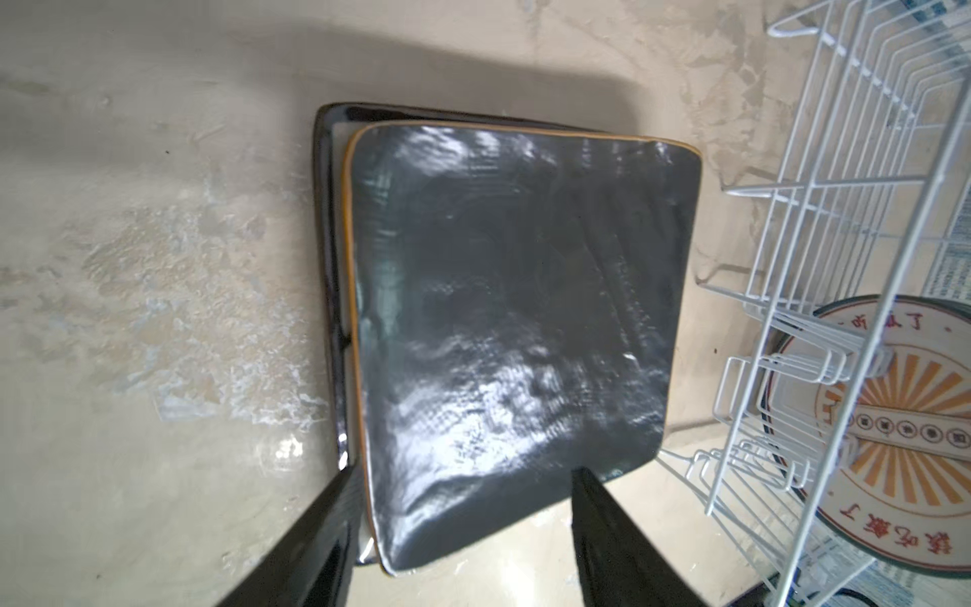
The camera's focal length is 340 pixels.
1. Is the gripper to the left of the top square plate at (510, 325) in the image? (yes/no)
Yes.
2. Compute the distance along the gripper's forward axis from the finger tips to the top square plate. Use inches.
3.3 inches.
